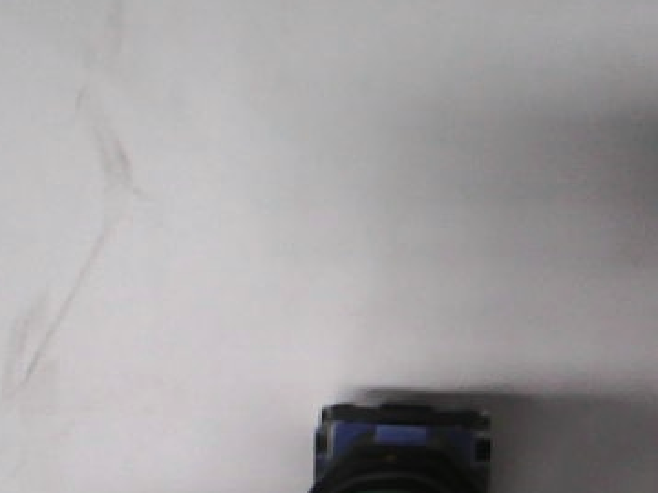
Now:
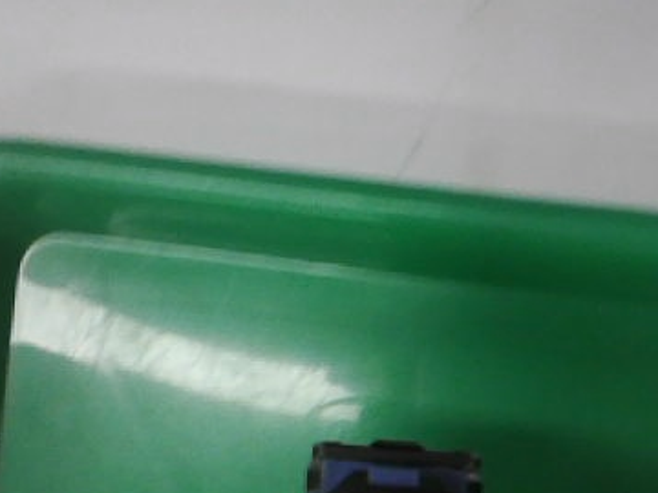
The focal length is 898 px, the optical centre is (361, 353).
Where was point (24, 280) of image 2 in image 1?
out of view
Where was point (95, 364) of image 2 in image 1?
out of view
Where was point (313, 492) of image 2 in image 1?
moved
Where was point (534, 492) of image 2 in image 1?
out of view
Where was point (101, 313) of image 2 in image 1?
out of view
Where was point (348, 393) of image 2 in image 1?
out of view
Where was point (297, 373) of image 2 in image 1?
out of view
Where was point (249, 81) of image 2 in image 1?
out of view
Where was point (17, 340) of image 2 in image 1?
out of view
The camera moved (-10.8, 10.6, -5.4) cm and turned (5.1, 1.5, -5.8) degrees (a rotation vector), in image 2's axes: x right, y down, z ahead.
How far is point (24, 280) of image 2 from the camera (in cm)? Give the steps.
Same point in image 1: out of view, so can't triangulate
Estimated depth ≈ 23.6 cm
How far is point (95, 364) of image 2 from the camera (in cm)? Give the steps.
Same point in image 1: out of view, so can't triangulate
Estimated depth ≈ 23.6 cm
